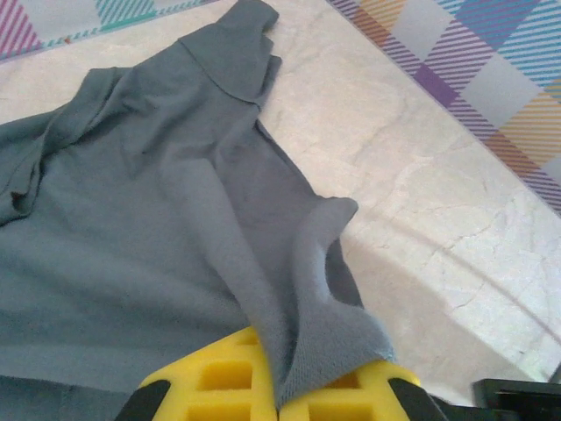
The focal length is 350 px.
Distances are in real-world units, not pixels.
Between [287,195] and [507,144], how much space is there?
0.415 meters

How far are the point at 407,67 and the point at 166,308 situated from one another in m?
0.608

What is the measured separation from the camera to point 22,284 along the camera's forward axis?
306 millimetres

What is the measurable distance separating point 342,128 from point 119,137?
0.295 m

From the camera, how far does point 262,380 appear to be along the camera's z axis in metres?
0.064

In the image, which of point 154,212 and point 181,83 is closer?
point 154,212

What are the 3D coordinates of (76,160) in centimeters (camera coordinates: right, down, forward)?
(-22.4, -5.8, 38.4)

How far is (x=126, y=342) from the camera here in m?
0.297

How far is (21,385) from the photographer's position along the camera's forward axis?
0.931 feet

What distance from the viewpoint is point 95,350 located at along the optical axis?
292mm

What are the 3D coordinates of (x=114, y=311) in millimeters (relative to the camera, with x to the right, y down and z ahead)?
(-143, 89, 302)

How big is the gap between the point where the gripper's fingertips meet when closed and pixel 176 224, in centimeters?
28.3

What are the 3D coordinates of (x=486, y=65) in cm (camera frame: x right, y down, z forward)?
(33.4, -23.2, 54.0)

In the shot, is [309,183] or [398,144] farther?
[398,144]

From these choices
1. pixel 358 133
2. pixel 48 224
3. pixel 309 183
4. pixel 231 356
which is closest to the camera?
pixel 231 356

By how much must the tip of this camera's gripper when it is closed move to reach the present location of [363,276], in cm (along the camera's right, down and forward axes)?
(10.1, 4.0, 30.4)

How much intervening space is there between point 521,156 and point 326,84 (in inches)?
13.63

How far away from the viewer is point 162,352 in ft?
0.965

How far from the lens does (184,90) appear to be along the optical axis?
451 millimetres

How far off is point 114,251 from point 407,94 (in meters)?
0.484

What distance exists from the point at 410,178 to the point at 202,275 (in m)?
0.317

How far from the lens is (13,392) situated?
276 millimetres

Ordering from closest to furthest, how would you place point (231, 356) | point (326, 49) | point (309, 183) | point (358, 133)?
point (231, 356) < point (309, 183) < point (358, 133) < point (326, 49)

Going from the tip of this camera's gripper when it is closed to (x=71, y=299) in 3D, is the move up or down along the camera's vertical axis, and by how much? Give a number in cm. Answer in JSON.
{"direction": "down", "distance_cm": 4.3}

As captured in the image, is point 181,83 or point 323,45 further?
point 323,45

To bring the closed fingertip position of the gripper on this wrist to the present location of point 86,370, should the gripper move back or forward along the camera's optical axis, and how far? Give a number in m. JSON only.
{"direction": "forward", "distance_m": 0.188}

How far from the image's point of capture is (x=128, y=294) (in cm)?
30.3
